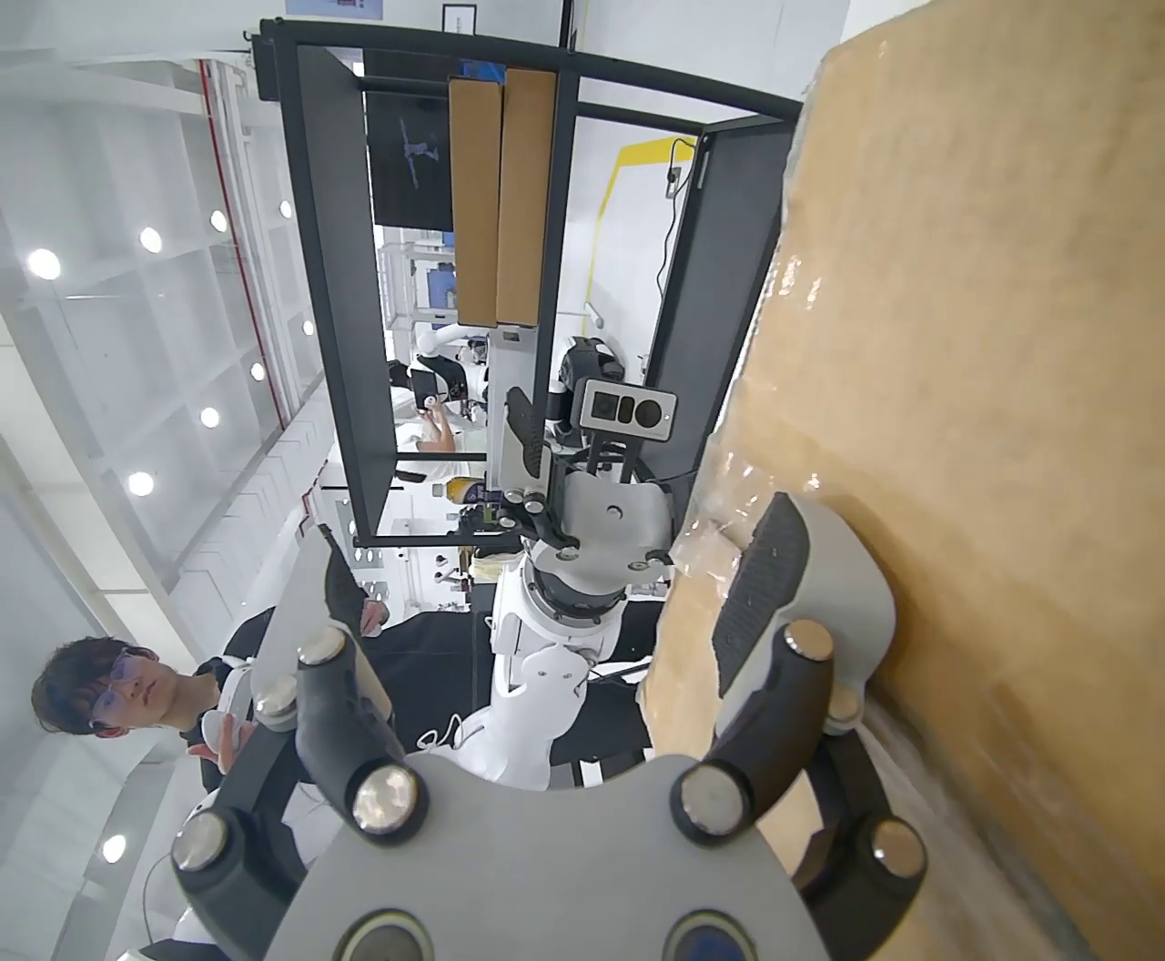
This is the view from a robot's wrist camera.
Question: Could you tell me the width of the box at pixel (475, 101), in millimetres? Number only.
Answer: 61

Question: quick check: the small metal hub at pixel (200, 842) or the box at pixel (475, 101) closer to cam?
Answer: small metal hub

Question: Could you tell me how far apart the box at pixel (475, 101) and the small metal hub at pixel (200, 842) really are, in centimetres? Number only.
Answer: 68

